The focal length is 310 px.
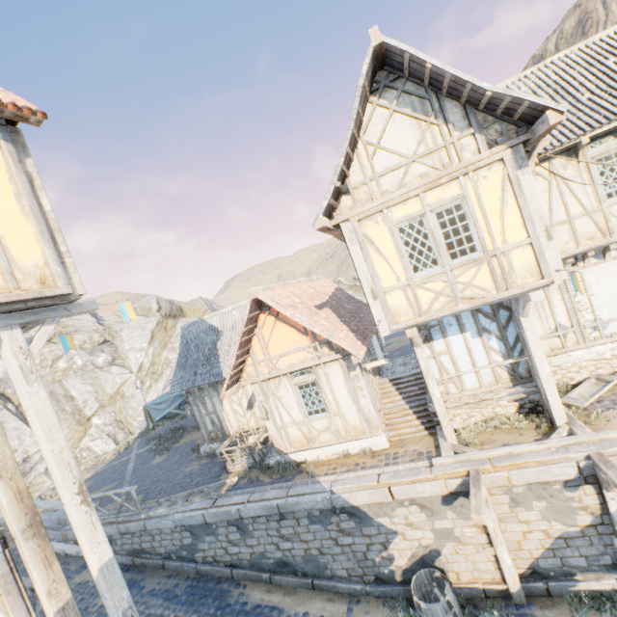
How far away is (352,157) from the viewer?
7.21 m

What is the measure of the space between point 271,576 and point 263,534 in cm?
136

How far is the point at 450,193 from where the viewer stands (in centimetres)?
694

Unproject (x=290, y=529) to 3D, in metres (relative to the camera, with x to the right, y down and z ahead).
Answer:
(-0.55, 6.81, 9.50)

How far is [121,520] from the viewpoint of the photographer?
11625 mm

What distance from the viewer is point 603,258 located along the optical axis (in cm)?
926

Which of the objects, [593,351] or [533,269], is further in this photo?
[593,351]

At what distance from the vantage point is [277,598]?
30.8 ft

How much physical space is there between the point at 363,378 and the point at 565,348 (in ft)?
21.2

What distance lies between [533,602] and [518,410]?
4485mm

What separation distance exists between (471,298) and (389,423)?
5.79 meters

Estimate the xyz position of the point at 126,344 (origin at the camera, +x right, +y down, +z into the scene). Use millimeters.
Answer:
(-20488, 4076, 34781)

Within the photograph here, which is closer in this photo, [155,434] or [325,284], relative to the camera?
[325,284]

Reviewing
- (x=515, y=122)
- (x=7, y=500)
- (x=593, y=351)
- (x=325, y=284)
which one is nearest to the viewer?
(x=7, y=500)

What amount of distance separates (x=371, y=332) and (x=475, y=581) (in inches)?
297

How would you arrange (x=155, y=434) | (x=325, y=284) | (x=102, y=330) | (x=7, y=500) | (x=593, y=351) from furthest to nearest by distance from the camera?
1. (x=102, y=330)
2. (x=155, y=434)
3. (x=325, y=284)
4. (x=593, y=351)
5. (x=7, y=500)

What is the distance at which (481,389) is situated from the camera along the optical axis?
9297 millimetres

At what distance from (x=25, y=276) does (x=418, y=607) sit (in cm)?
1120

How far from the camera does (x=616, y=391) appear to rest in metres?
8.72

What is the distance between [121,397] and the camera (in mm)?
32281

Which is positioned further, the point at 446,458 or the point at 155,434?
the point at 155,434

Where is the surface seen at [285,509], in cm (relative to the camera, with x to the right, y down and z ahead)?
(-68, 607, 931)

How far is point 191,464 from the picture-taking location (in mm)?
14695
